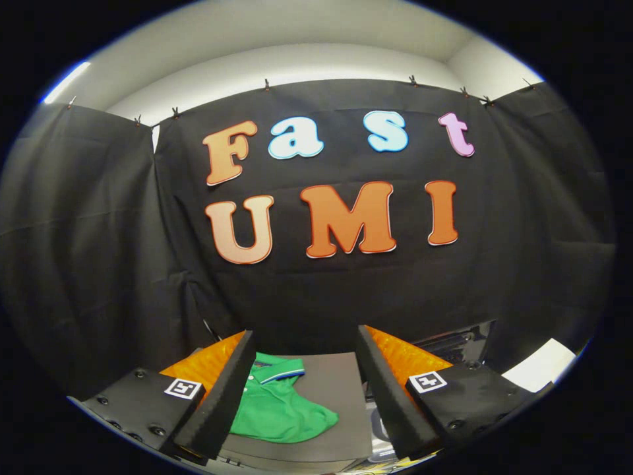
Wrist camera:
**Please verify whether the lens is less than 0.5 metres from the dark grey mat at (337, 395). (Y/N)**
Y

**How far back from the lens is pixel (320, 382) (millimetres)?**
Around 330 millimetres.

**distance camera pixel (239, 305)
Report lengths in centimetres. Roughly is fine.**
93 centimetres, roughly.

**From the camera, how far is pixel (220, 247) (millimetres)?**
The depth is 876 millimetres.

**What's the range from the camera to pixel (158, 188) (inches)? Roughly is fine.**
Roughly 31 inches.

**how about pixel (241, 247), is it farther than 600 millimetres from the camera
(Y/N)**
Y

